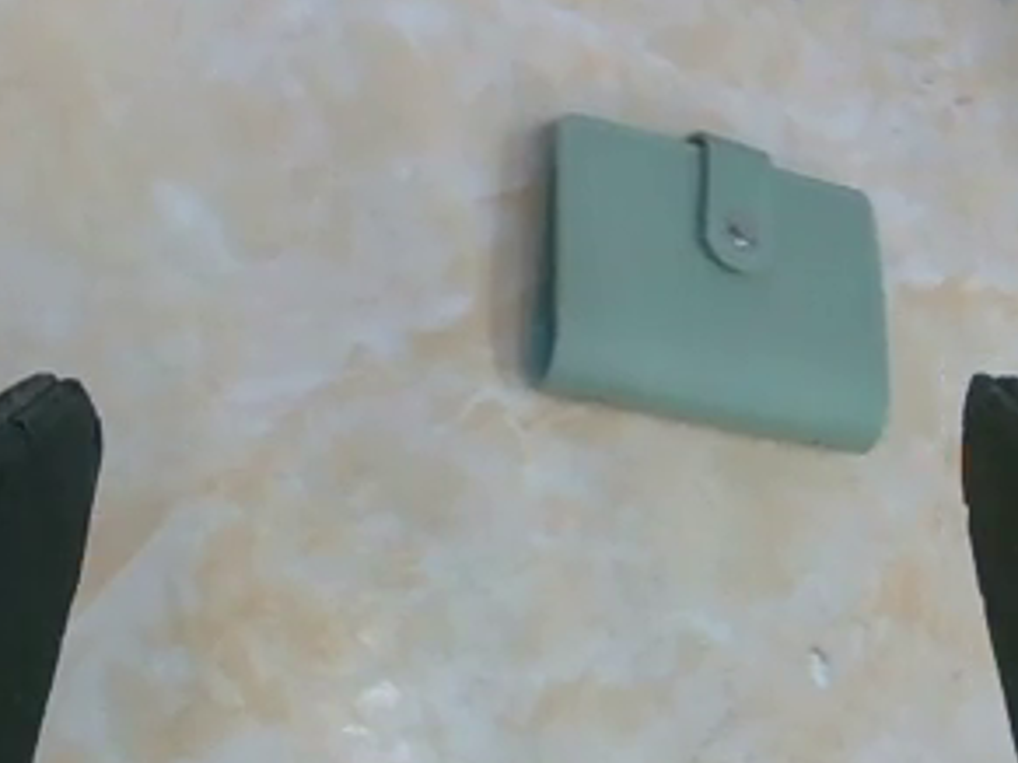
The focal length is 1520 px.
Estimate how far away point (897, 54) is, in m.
0.49
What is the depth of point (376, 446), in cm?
36.0
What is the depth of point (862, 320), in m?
0.42
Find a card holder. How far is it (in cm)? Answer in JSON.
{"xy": [708, 316], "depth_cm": 39.5}
